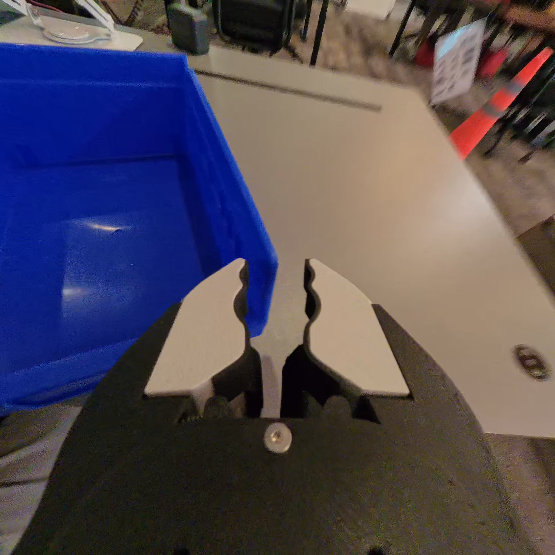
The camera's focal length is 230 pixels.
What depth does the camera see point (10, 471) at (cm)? 22 cm
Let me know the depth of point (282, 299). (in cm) 23 cm
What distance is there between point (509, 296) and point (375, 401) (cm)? 33 cm
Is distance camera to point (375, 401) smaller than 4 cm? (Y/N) N
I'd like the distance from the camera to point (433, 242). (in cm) 31 cm
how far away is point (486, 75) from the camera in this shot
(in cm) 339 cm
